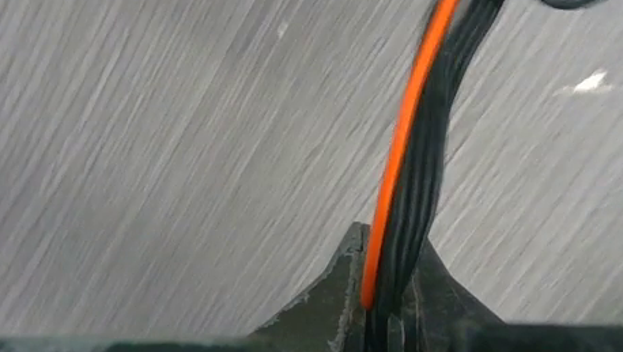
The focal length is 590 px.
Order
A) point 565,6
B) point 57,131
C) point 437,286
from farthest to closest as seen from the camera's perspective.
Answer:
point 57,131
point 565,6
point 437,286

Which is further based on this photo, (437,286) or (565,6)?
(565,6)

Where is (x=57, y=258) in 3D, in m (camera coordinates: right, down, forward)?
(-0.112, 0.037, 0.283)

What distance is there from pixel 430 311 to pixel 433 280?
15 mm

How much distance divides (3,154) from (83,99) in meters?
0.044

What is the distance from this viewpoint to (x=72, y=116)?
0.261 metres

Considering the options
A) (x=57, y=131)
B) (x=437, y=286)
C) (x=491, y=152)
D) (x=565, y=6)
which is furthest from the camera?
(x=57, y=131)

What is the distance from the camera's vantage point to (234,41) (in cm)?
24.3

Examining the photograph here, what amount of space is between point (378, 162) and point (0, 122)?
15.9cm

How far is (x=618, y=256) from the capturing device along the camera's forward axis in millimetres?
249

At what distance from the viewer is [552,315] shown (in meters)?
0.261

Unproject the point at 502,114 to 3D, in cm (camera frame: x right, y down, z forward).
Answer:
(8.0, -2.6, 23.7)

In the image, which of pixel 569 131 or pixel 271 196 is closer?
pixel 569 131

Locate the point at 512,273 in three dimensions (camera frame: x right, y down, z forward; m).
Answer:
(0.091, 0.045, 0.257)

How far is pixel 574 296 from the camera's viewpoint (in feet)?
0.843

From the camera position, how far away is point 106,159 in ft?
0.870

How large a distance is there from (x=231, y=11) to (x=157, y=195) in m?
0.086

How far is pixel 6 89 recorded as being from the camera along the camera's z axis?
0.261m

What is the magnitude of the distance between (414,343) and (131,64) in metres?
0.205

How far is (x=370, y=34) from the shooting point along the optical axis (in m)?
0.235

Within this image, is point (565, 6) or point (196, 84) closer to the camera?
point (565, 6)

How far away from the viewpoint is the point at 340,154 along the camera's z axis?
0.251m

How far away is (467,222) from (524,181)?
3.1 centimetres
